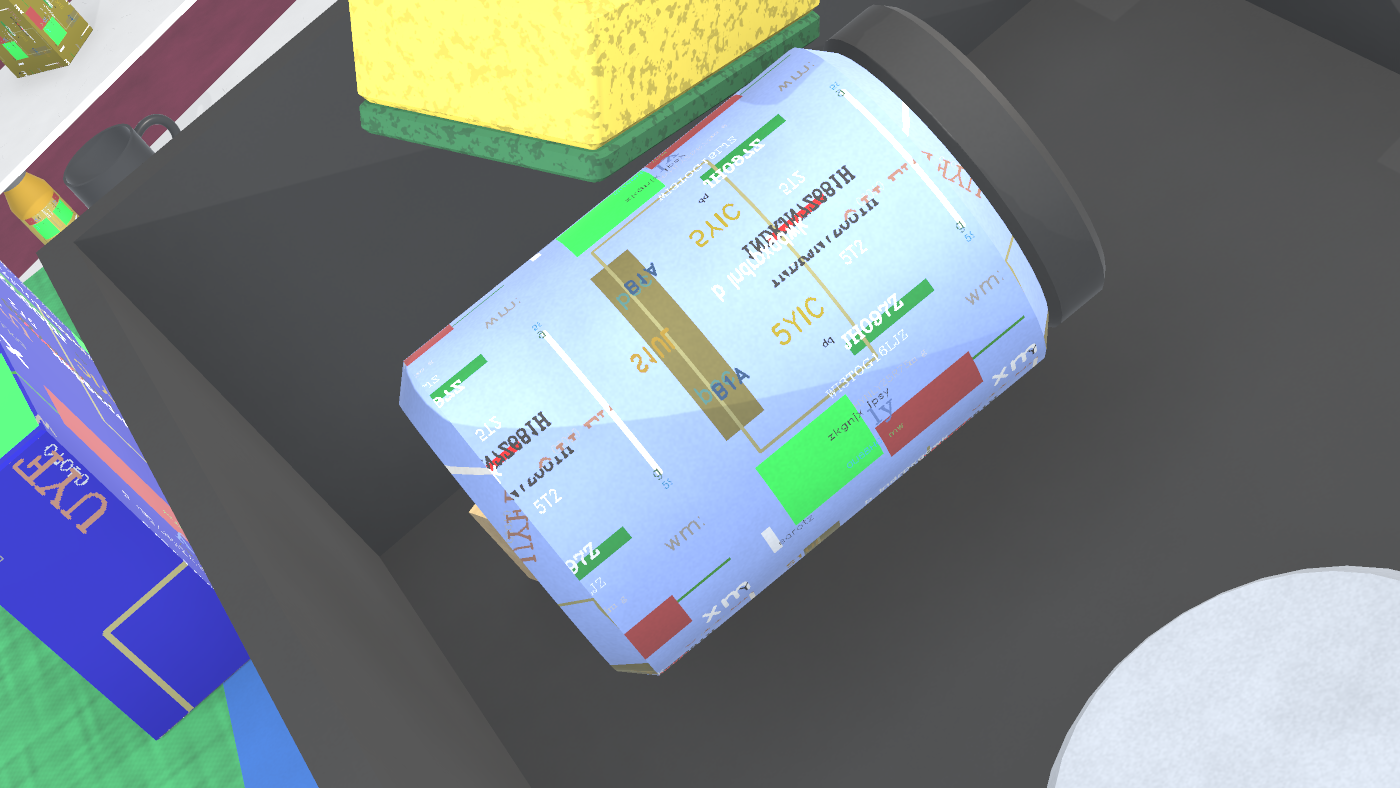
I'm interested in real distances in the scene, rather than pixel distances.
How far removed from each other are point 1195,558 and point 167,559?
0.255m

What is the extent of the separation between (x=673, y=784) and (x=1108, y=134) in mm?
185

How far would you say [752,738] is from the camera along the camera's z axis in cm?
49.7

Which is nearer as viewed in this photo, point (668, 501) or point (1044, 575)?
point (668, 501)

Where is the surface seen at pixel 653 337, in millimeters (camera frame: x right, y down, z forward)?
(-9, -10, 450)

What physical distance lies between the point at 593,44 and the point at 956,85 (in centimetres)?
7.2

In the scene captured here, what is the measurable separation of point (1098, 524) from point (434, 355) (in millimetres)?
136

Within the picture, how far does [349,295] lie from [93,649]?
0.108 metres

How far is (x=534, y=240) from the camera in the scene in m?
0.587

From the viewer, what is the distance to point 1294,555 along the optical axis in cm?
45.5

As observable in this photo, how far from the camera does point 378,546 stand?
60.5 centimetres

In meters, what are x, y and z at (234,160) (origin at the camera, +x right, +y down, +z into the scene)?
(-0.104, -0.052, 0.545)

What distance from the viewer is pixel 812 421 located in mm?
454

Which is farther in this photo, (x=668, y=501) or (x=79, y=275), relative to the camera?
(x=79, y=275)

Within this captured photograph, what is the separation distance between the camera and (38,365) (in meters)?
0.631

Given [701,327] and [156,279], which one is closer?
[701,327]

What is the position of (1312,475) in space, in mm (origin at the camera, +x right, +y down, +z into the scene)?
(117, 16, 465)

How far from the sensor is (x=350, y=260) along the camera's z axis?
56.8cm

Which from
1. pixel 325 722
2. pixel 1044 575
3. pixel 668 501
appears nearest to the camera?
pixel 325 722

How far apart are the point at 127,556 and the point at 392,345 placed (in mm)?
81

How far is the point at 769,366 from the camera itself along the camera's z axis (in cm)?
45.0

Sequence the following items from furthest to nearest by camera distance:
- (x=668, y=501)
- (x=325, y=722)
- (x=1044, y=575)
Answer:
(x=1044, y=575) → (x=668, y=501) → (x=325, y=722)

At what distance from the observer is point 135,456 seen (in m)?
0.659
